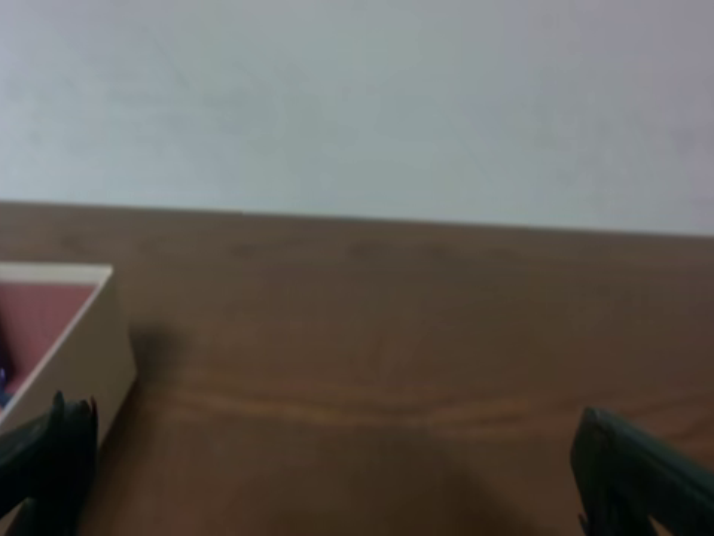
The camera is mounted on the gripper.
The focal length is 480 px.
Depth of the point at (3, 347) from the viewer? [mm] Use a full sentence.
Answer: The point at (3, 347) lies at roughly 331 mm from the camera.
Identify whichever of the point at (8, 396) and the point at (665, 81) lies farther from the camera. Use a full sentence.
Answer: Between the point at (8, 396) and the point at (665, 81), the greater distance from the camera belongs to the point at (665, 81).
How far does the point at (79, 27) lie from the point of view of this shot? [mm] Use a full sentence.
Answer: The depth of the point at (79, 27) is 520 mm.
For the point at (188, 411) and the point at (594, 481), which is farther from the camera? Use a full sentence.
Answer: Of the point at (188, 411) and the point at (594, 481), the more remote from the camera is the point at (188, 411).
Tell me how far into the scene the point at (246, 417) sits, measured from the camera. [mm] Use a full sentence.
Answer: From the viewpoint of this photo, the point at (246, 417) is 327 mm away.
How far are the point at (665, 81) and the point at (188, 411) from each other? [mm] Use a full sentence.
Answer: The point at (665, 81) and the point at (188, 411) sit about 587 mm from each other.
